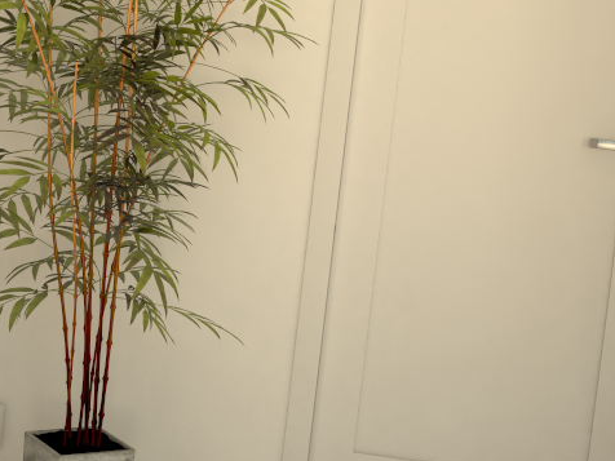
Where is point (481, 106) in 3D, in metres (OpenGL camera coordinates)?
(0.44, 0.32, -2.93)

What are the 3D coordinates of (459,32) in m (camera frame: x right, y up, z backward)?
(0.39, 0.50, -2.91)

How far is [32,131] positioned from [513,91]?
4.12 ft

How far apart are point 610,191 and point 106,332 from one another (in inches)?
53.1

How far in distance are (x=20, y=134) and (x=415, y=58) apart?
41.7 inches

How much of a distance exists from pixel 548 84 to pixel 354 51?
1.63 feet

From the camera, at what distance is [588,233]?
2.93 meters

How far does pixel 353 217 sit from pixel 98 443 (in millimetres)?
853

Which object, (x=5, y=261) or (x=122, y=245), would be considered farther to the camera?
(x=5, y=261)

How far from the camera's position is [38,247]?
9.93 ft

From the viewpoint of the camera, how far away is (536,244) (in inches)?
116

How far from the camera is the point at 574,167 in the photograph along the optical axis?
2.92m

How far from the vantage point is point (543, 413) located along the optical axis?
2981mm

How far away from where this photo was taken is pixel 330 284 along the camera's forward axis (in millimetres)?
2994

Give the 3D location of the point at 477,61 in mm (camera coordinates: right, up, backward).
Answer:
(432, 432, -2917)

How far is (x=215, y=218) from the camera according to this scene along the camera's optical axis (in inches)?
117

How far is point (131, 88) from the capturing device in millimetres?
2574

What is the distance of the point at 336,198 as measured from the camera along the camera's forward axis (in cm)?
293

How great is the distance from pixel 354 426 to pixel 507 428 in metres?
0.39
